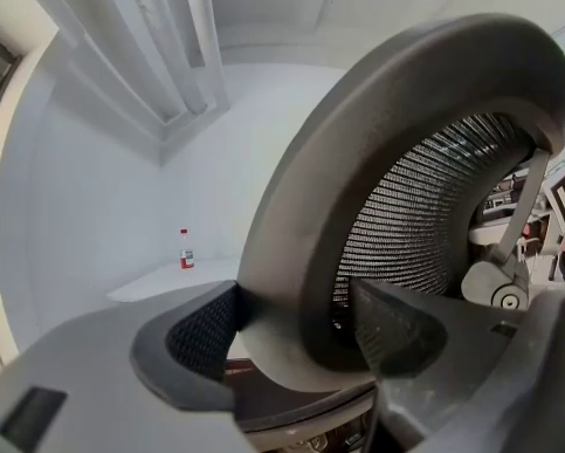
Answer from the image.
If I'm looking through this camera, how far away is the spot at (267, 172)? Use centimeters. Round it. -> 120 cm
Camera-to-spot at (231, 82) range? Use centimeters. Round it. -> 115 cm
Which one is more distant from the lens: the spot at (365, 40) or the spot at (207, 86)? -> the spot at (365, 40)
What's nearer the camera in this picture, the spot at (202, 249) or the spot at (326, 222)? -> the spot at (326, 222)
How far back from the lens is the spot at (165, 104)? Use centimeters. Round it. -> 96 cm
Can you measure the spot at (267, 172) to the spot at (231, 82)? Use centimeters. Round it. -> 88 cm
